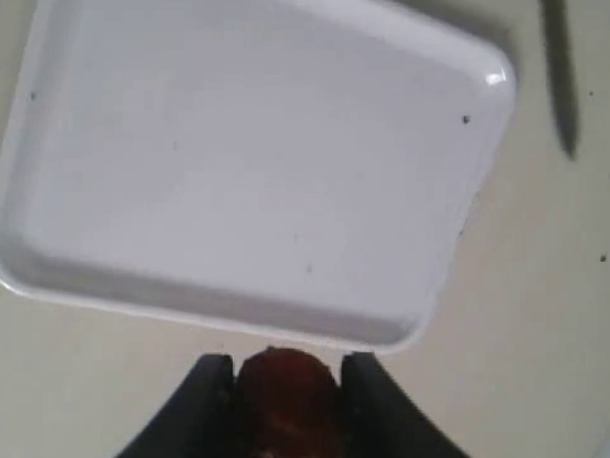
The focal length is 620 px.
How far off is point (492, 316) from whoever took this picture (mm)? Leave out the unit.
431
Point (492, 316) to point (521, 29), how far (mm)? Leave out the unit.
187
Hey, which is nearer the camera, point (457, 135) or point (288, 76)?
point (288, 76)
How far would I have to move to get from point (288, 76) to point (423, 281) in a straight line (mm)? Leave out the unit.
158
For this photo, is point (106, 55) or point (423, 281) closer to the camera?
point (106, 55)
